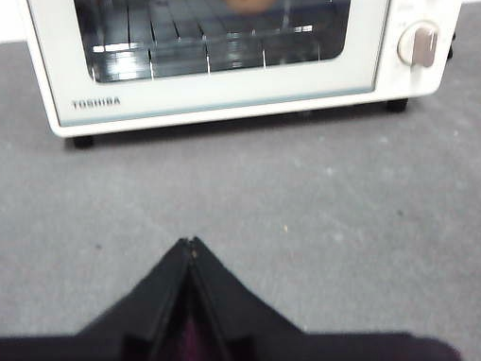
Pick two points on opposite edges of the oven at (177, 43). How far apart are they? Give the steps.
Actual size ~ 36.4 cm
Edge pixels: (27, 43), (453, 43)
Size in pixels = 453 - 27 = 426 px
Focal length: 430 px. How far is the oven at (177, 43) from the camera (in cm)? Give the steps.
Distance = focal length * actual size / size in pixels = 430 * 36.4 / 426 = 36.7 cm
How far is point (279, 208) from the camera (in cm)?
32.6
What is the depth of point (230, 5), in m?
0.35
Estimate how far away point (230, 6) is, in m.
0.35
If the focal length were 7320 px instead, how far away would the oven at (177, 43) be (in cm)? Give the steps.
Distance = focal length * actual size / size in pixels = 7320 * 36.4 / 426 = 625.5 cm
